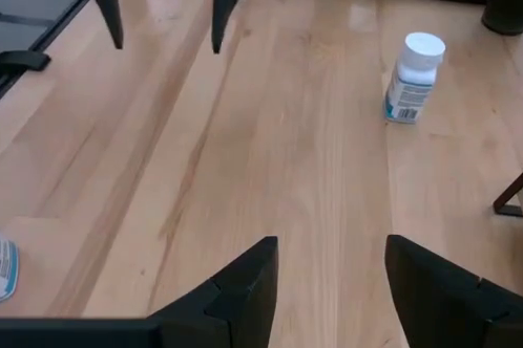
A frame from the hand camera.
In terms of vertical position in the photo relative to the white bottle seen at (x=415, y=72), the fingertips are further down.
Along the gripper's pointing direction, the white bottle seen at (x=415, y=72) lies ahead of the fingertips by 254 millimetres.
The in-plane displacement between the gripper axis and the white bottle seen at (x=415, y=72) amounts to 102 millimetres right and 48 millimetres up.
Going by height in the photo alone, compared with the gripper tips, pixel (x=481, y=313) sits lower.
